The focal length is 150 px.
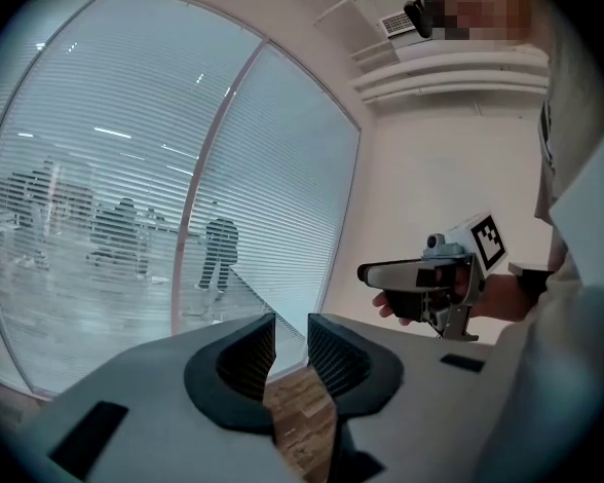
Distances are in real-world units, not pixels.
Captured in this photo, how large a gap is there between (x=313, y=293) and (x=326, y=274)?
180 mm

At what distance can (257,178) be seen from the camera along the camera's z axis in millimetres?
729

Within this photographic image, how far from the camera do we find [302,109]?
2.683 ft

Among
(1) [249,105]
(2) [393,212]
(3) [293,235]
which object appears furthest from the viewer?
(2) [393,212]

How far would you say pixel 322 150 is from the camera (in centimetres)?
98.7

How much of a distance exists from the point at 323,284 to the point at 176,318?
1.025 metres

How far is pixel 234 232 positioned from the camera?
70.3cm

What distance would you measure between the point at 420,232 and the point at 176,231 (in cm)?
161.5

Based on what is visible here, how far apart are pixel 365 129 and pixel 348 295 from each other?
1.643 metres

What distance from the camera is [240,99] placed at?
1.862 feet

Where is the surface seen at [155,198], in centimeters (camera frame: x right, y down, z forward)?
(-55.6, -16.3, 44.1)

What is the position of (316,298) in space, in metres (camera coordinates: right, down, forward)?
(0.125, 0.471, 1.243)

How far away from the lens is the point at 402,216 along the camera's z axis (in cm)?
124.1

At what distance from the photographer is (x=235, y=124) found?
0.591 meters

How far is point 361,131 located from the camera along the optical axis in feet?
4.164

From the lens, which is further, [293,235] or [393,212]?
[393,212]

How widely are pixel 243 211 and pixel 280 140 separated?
45.4 centimetres

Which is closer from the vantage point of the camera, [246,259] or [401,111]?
[246,259]

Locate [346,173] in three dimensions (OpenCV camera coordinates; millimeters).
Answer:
(376, -567, 1214)

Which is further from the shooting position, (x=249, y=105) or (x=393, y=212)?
(x=393, y=212)

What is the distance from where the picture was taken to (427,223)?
1.101 meters

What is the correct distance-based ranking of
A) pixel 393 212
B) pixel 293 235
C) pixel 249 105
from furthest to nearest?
pixel 393 212
pixel 293 235
pixel 249 105

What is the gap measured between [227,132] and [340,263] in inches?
48.92
